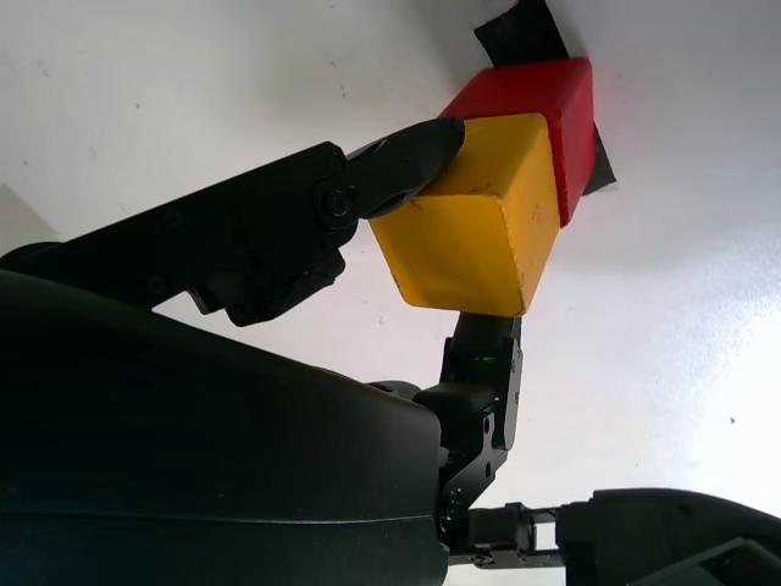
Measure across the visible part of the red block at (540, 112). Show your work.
Physical size ≈ 5.6 cm
Edges: (493, 68), (594, 161)
Size in the image = √((594 - 493)² + (161 - 68)²) = 137 px
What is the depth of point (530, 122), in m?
0.146
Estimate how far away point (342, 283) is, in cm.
35.4
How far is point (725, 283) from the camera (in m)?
0.220
